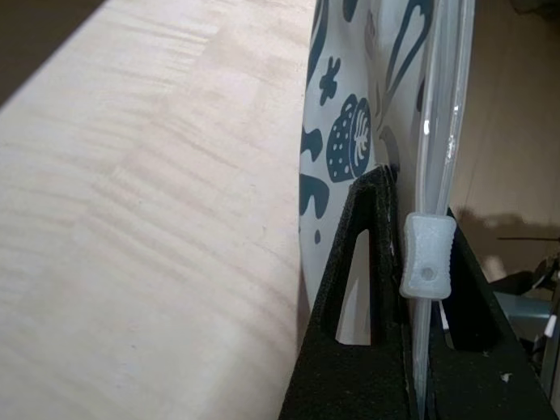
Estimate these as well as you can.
1. Taking point (171, 311) as the reference, how far behind it is point (494, 31) in depth?
A: 2.325 m B: 1.225 m
B
2. Let me know the depth of point (221, 411).
A: 0.237 m B: 0.094 m C: 0.378 m D: 0.149 m
A
3. Could you estimate how much farther point (255, 171) is from the camera than point (235, 401)?
A: 0.029 m B: 0.058 m
B
4. How far apart, point to point, are point (219, 99) and point (280, 73)?
A: 0.044 m B: 0.091 m
A
5. What's the camera depth reading for point (219, 99)?
A: 0.458 m B: 0.324 m C: 0.229 m
B
6. What is the distance between the camera and point (280, 73)?
A: 0.184 m B: 0.337 m
B
7. what's the real distance point (235, 401) to point (221, 411)
0.007 m
8. Checking: how far is point (171, 311) from point (494, 31)?
A: 4.275 m B: 7.170 m C: 2.549 m D: 1.520 m
D
